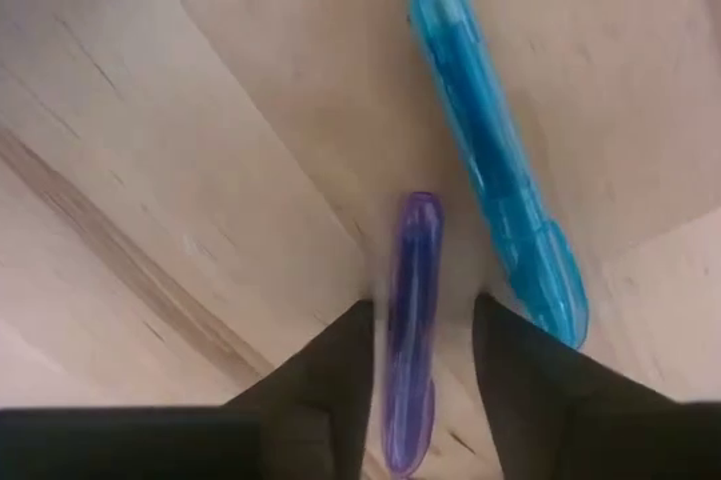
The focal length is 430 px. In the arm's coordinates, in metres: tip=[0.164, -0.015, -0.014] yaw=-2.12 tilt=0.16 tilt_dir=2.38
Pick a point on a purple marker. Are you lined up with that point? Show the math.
Purple marker: at (411, 327)
Where the gripper would land: (425, 316)
Error right in the picture ≈ -0.004 m
Error up in the picture ≈ 0.000 m
Picture right, in the arm's axes = (cos(yaw), sin(yaw)) = (cos(-2.12), sin(-2.12)) = (-0.522, -0.853)
Picture up, in the arm's axes = (-sin(yaw), cos(yaw)) = (0.853, -0.522)
Move = error right * picture right + error up * picture up = -0.004 * (-0.522, -0.853) + 0.000 * (0.853, -0.522) = (0.002, 0.003) m
New position = tip + move = (0.164, -0.015) + (0.002, 0.003) = (0.166, -0.012) m
Length of the move = sqrt(0.002^2 + 0.003^2) = 0.004 m
Lined up (within 0.02 m)? 0.004 < 0.02, so yes
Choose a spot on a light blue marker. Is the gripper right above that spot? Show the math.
Light blue marker: at (502, 175)
Where the gripper would land: (425, 316)
Error right in the picture ≈ 0.013 m
Error up in the picture ≈ 0.038 m
Picture right, in the arm's axes = (cos(yaw), sin(yaw)) = (cos(-2.12), sin(-2.12)) = (-0.522, -0.853)
Picture up, in the arm's axes = (-sin(yaw), cos(yaw)) = (0.853, -0.522)
Move = error right * picture right + error up * picture up = 0.013 * (-0.522, -0.853) + 0.038 * (0.853, -0.522) = (0.026, -0.031) m
New position = tip + move = (0.164, -0.015) + (0.026, -0.031) = (0.190, -0.046) m
Length of the move = sqrt(0.026^2 + (-0.031)^2) = 0.040 m
Lined up (within 0.02 m)? 0.040 >= 0.02, so no
